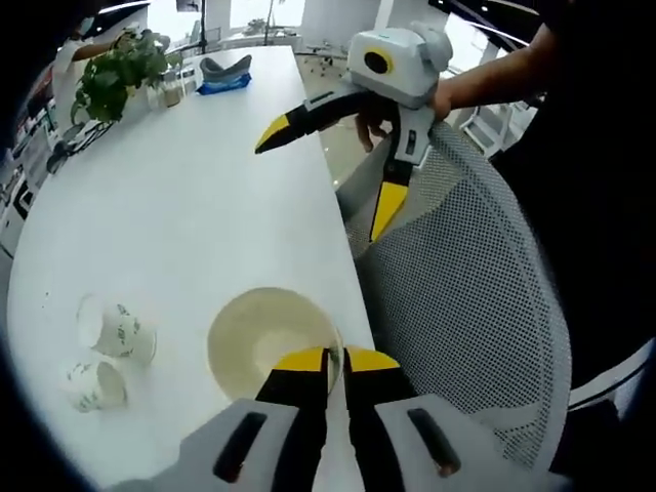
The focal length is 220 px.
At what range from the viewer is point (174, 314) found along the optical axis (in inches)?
7.50

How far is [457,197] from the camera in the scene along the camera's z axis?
0.683ft

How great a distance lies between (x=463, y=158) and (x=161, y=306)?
0.381 metres

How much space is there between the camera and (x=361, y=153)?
1878 millimetres

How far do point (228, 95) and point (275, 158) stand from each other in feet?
1.261

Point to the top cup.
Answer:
(107, 326)

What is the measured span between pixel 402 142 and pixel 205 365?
28.4 centimetres

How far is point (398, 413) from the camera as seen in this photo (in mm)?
47

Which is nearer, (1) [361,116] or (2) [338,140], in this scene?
(1) [361,116]

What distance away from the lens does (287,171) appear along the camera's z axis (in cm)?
32.9

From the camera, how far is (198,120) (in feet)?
1.277

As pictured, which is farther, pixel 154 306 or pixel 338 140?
pixel 338 140

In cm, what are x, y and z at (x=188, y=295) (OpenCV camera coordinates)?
(-16.6, 5.8, 20.6)

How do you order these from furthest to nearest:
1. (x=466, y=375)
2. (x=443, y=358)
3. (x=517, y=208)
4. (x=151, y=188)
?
1. (x=151, y=188)
2. (x=443, y=358)
3. (x=466, y=375)
4. (x=517, y=208)

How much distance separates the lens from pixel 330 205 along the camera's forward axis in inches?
12.09

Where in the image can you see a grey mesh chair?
(472,308)

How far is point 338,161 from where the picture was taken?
175.0cm

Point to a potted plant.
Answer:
(113, 72)

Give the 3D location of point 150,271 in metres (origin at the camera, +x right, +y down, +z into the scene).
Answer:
(-0.236, 0.033, 0.206)

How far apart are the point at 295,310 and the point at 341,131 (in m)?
2.260
